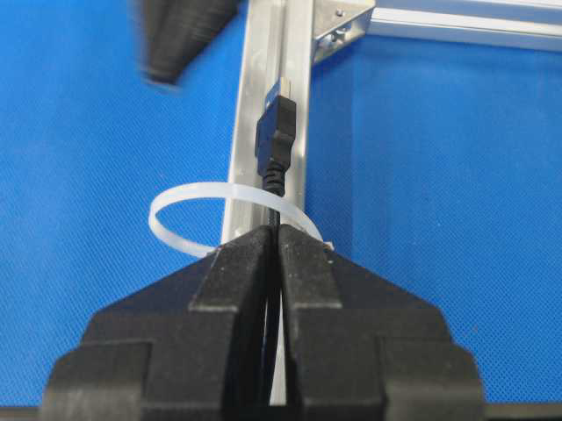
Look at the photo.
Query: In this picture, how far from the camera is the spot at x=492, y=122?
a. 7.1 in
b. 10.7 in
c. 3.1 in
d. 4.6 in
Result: b.
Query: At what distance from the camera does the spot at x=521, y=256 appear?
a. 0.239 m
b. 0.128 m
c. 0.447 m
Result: a.
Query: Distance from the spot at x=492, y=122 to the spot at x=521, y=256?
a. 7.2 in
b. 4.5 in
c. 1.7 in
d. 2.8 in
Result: d.
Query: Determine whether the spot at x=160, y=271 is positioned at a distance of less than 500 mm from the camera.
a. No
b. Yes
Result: b.
